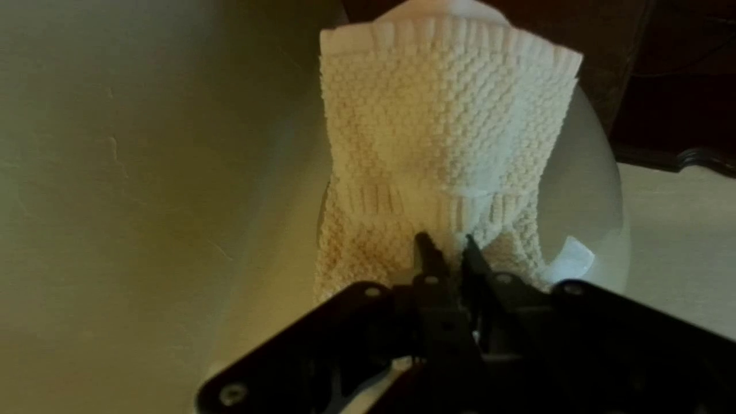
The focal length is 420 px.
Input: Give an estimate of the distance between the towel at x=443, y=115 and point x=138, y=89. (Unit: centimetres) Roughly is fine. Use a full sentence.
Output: The distance from the towel at x=443, y=115 to point x=138, y=89 is 34 cm.
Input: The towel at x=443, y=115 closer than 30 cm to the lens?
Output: yes
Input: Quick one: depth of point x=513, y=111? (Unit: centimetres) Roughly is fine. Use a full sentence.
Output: The range from the camera to point x=513, y=111 is 15 cm.
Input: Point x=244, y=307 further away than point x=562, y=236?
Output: yes
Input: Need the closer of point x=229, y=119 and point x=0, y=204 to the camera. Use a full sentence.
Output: Of point x=229, y=119 and point x=0, y=204, the lower depth value goes to point x=0, y=204.
